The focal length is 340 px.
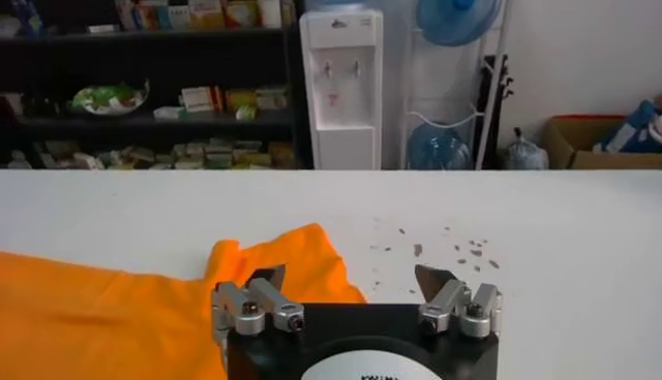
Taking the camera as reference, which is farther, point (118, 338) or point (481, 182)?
point (481, 182)

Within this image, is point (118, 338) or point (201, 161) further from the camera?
point (201, 161)

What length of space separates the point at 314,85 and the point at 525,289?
1.168 m

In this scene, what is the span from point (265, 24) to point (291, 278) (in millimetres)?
1272

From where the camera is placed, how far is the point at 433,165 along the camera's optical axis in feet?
4.960

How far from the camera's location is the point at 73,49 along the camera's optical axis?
1672mm

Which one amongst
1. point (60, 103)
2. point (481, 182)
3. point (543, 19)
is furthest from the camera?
point (60, 103)

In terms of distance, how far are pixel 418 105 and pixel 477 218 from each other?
1.423 metres

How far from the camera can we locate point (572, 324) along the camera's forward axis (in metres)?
0.265

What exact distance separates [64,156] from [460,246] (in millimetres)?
2317

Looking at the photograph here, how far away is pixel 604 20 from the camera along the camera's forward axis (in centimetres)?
140.3

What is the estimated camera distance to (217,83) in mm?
1687

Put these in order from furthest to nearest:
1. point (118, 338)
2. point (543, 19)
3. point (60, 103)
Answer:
1. point (60, 103)
2. point (543, 19)
3. point (118, 338)

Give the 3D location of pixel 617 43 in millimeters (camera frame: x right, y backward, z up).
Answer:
(1199, -1445, 638)

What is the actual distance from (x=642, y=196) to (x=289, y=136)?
1.569 m

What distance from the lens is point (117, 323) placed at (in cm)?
28.9

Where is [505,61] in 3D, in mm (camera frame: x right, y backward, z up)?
(698, -1393, 543)

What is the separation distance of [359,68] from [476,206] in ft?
3.291

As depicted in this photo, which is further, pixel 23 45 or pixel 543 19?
pixel 23 45

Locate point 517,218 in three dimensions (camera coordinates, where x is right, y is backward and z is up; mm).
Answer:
(200, -372, -27)

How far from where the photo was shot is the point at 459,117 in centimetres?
170.0

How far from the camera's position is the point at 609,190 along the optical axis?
40.2cm

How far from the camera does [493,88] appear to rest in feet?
4.218
